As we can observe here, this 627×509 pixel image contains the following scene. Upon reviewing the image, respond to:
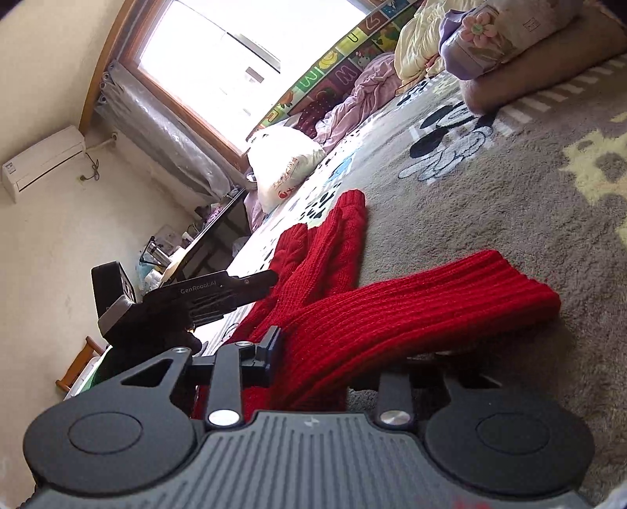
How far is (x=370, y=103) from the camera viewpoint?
1.113 meters

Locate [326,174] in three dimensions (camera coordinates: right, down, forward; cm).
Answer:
(4.9, -26.5, 82.8)

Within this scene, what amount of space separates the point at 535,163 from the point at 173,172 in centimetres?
235.2

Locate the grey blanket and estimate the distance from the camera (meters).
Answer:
(509, 188), 0.161 meters

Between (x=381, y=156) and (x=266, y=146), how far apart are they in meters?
0.937

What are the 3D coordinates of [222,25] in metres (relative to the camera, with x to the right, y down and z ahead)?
(-0.589, -1.618, 1.414)

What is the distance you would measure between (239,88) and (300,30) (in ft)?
1.942

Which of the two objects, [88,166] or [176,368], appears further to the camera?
[88,166]

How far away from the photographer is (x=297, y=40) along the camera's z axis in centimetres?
142.9

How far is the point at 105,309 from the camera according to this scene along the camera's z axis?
222 millimetres

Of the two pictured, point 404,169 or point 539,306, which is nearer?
point 539,306

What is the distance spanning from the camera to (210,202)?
7.261ft

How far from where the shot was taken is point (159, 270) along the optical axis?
1843 mm

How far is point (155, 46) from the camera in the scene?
60.89 inches

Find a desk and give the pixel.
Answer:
(211, 234)

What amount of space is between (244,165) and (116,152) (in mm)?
1379

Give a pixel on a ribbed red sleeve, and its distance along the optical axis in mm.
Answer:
(431, 305), 91 mm

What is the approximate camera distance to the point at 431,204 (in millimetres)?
237

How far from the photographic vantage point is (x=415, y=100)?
2.183 feet

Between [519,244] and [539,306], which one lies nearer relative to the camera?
[539,306]
